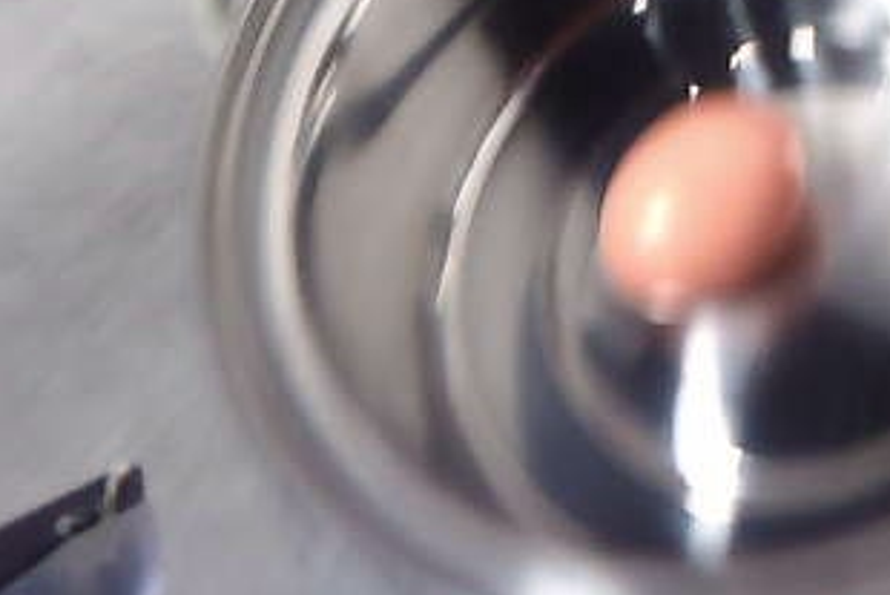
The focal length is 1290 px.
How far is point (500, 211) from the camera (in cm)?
36.5
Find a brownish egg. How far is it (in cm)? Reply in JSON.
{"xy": [707, 196], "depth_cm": 30.9}
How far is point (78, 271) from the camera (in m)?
0.474
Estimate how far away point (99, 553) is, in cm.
11.3
